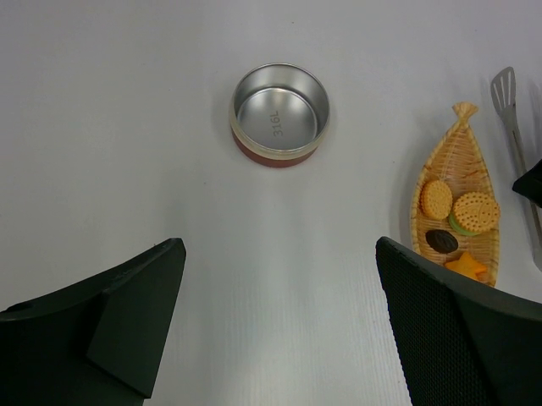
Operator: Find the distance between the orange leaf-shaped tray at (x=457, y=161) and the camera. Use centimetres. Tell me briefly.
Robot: Measured from the camera, the orange leaf-shaped tray at (x=457, y=161) is 40.0cm away.
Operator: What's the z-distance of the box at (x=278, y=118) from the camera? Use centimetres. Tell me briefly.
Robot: The z-distance from the camera to the box at (x=278, y=118) is 40.5cm.
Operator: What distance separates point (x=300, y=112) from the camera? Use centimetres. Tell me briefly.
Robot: The depth of point (x=300, y=112) is 40.8cm.
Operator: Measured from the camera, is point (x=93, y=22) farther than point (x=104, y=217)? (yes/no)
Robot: Yes
